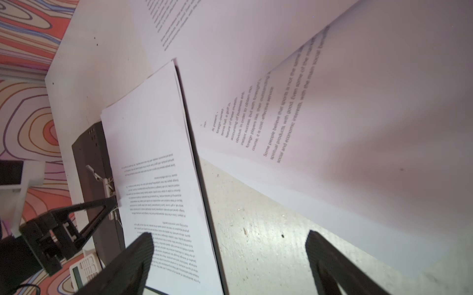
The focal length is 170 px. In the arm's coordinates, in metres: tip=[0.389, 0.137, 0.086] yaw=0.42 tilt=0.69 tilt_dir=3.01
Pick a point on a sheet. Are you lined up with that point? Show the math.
Sheet: pixel (145, 125)
Spot straight below the gripper: (270, 196)
Error right in the image ≈ -0.195 m
Error up in the image ≈ 0.062 m
Image right, in the arm's axes = (cos(yaw), sin(yaw)) = (cos(0.42), sin(0.42)) = (0.913, 0.408)
Image up, in the arm's axes = (-sin(yaw), cos(yaw)) = (-0.408, 0.913)
Move = error right × image right + error up × image up = -0.195 × (0.913, 0.408) + 0.062 × (-0.408, 0.913) = (-0.203, -0.023) m
Target = tip + move = (0.389, 0.137) + (-0.203, -0.023) = (0.186, 0.114) m
Distance to move = √((-0.203)² + (-0.023)²) = 0.204 m
Lined up (within 0.02 m)? 0.204 ≥ 0.02, so no
